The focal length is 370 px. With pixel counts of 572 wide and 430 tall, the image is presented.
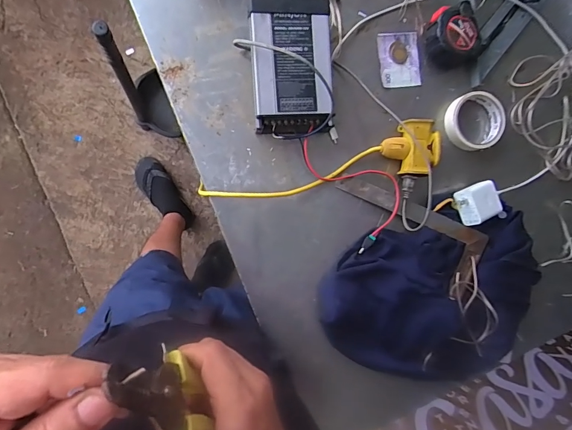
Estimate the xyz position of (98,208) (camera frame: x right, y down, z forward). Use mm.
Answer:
(-612, -21, 1209)

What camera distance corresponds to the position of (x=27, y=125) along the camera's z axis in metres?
1.19

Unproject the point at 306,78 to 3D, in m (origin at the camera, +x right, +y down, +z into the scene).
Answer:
(0.029, -0.190, 0.513)

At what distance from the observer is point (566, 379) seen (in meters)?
1.16

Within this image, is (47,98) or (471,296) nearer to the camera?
(471,296)

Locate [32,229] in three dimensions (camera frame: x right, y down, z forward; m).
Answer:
(-0.831, 0.047, 1.216)

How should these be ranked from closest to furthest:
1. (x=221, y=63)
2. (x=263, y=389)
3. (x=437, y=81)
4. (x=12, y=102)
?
(x=263, y=389), (x=221, y=63), (x=437, y=81), (x=12, y=102)

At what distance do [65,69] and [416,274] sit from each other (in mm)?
1283

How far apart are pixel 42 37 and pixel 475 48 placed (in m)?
1.32

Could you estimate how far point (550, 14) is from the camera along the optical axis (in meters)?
0.70

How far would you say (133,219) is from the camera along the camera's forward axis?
1.23m

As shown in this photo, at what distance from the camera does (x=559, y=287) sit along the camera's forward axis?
64.7 centimetres

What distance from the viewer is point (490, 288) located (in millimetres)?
573

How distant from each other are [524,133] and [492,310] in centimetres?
30.2

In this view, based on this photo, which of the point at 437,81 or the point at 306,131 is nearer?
the point at 306,131

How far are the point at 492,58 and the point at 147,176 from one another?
1017 millimetres

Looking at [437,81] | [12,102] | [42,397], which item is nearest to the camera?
[42,397]

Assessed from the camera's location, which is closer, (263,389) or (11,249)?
(263,389)

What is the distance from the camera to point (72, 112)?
121.2 cm

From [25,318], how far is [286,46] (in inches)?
48.60

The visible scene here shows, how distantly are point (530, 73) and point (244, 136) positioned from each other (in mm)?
500

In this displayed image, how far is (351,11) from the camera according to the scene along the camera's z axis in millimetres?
574

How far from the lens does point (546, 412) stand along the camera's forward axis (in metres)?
1.11
